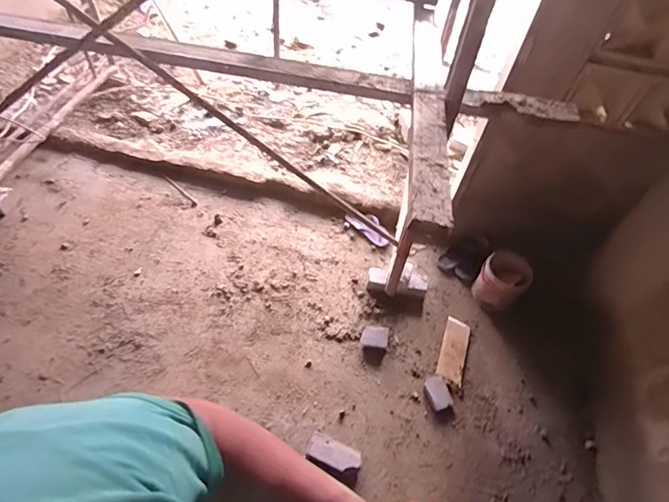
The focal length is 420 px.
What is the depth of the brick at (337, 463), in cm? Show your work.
Opposite edges: (308, 443), (359, 471)
Actual size: about 18.8 cm
Apparent size = sqrt((359 - 308)^2 + (471 - 443)^2) = 58 px
Depth = focal length * actual size / apparent size = 420 * 18.8 / 58 = 136.1 cm
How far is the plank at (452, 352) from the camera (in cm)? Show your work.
Opposite edges: (458, 320), (447, 382)
Actual size: about 24.8 cm
Apparent size = sqrt((458 - 447)^2 + (382 - 320)^2) = 63 px
Depth = focal length * actual size / apparent size = 420 * 24.8 / 63 = 165.3 cm
